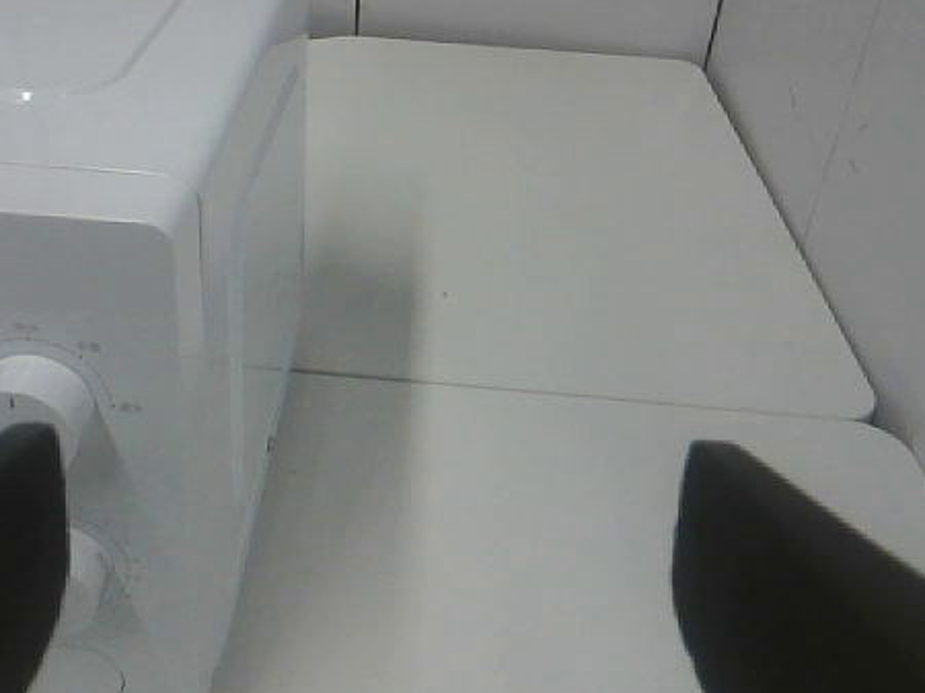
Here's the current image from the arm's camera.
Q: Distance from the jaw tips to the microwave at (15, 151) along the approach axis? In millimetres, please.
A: To be level with the microwave at (15, 151), the gripper must still advance 212 millimetres.
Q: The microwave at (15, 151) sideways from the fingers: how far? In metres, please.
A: Lining my fingers up with the microwave at (15, 151) takes a sideways move of 0.110 metres left.
